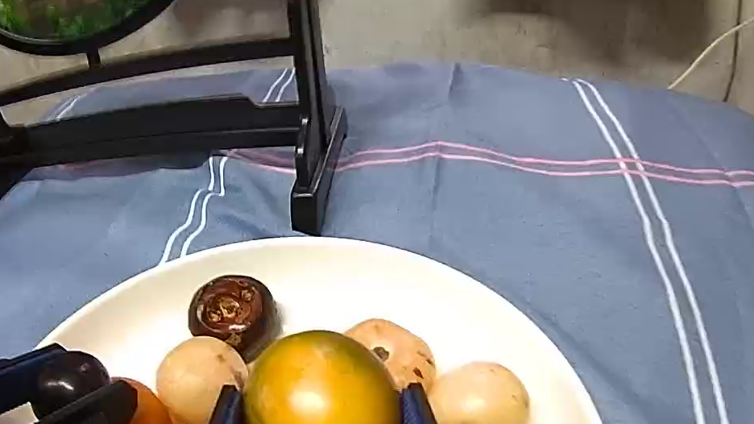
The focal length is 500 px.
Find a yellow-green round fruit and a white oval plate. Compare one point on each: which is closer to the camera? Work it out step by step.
Yellow-green round fruit: pixel (321, 403), depth ≈ 10.7 cm
White oval plate: pixel (329, 283), depth ≈ 23.9 cm
Comparison: 10.7 < 23.9
Closer: yellow-green round fruit
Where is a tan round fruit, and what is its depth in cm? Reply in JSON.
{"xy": [405, 356], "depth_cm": 18.7}
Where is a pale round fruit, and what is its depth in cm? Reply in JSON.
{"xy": [482, 400], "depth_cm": 16.2}
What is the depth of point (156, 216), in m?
0.343
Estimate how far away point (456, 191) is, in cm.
30.3
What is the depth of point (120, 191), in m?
0.378
